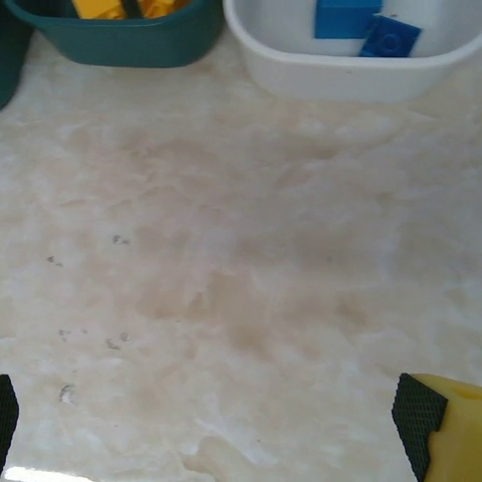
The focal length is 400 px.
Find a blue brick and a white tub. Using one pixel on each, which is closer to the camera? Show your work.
Blue brick: pixel (340, 19), depth ≈ 27.8 cm
White tub: pixel (291, 64), depth ≈ 23.6 cm
Comparison: 23.6 < 27.8
Closer: white tub
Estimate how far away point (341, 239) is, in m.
0.270
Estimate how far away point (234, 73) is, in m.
0.308
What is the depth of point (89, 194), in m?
0.305
